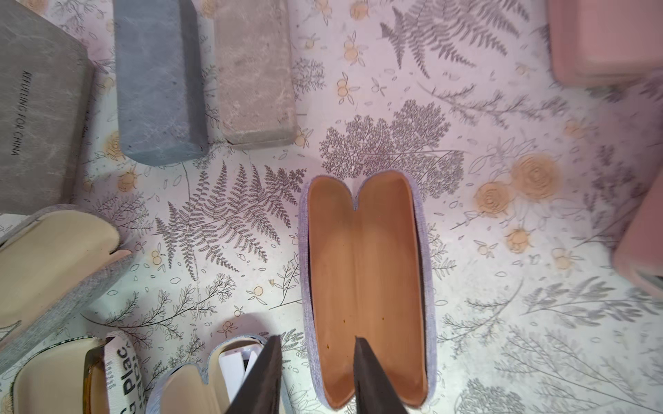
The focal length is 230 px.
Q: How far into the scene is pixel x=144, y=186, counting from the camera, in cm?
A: 23.2 centimeters.
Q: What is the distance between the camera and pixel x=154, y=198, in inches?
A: 9.1 inches.
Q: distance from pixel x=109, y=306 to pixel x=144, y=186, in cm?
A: 11.4 centimeters.
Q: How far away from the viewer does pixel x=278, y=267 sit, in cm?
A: 21.3 centimeters.
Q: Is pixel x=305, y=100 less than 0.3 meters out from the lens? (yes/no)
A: Yes.
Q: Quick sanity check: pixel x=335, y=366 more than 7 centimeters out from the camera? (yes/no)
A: Yes.
